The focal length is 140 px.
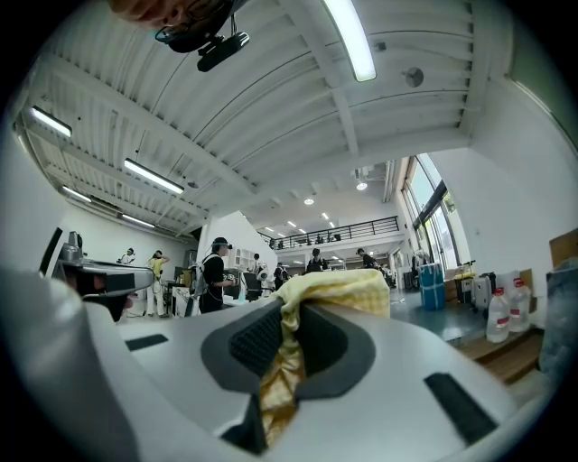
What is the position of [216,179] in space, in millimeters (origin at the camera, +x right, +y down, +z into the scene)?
(-1492, -1028, 2408)

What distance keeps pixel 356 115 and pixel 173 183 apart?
3080 mm

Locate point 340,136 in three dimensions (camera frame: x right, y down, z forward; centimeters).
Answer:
(69.6, -133.4, 164.3)

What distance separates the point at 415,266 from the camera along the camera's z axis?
4016mm

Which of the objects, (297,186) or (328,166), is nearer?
(328,166)

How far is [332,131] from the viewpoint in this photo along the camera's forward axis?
5.165 ft

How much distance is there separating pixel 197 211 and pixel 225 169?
2.06 meters

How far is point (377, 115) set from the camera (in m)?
1.25

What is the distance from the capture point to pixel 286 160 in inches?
82.11

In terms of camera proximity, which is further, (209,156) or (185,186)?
(185,186)

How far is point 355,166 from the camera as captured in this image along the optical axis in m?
1.83

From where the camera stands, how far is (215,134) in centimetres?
153.4

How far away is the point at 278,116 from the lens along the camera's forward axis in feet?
4.21

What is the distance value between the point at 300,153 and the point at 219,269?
6.558 ft

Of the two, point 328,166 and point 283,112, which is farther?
point 328,166

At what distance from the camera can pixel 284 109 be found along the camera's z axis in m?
1.25

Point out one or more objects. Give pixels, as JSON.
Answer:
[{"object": "cloth", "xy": [345, 290]}]

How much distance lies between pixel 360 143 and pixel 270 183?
66.63 inches
